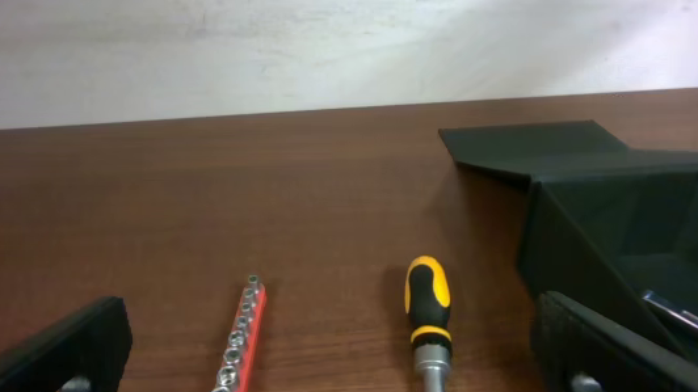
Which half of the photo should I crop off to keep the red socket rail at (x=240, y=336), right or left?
Right.

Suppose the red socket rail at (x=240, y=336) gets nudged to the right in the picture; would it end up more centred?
Yes.

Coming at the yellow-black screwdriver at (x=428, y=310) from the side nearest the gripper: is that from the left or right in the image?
Left.

